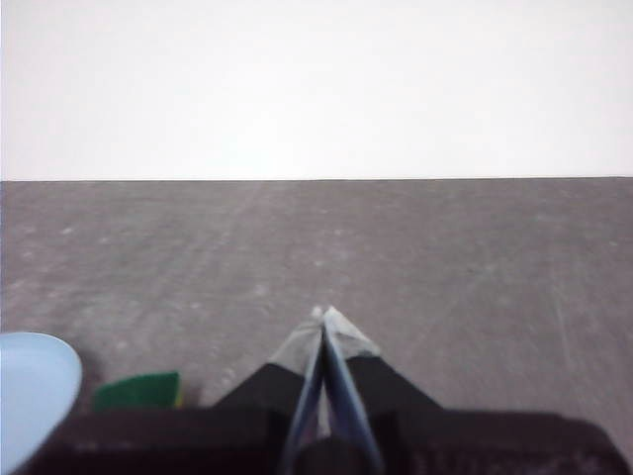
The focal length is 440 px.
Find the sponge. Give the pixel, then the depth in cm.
column 137, row 390, 36 cm

